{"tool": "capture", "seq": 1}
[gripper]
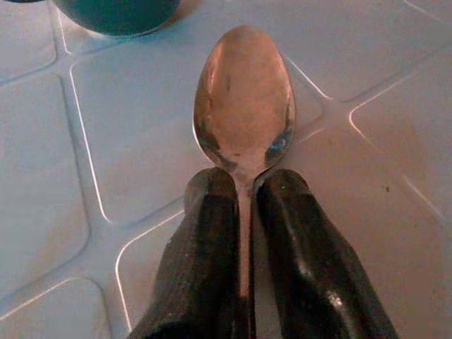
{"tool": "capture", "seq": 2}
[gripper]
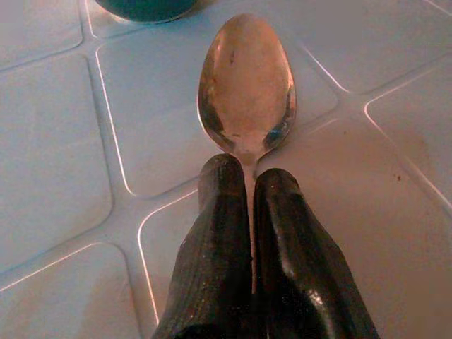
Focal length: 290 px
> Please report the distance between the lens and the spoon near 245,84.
12 centimetres
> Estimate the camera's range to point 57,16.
17 centimetres
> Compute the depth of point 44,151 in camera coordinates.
11 centimetres
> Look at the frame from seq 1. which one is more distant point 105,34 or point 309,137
point 105,34
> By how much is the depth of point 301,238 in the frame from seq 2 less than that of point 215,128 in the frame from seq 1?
5 centimetres
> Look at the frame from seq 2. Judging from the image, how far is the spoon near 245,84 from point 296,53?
5 centimetres
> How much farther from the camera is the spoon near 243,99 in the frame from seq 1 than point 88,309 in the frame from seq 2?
4 centimetres
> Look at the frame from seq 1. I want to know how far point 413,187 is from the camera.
11 centimetres
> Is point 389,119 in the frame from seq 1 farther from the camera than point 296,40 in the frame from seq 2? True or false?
false
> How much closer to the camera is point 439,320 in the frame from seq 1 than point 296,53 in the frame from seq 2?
6 centimetres
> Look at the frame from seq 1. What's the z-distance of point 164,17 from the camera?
16 centimetres
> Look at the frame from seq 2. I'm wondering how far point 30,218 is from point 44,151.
3 centimetres
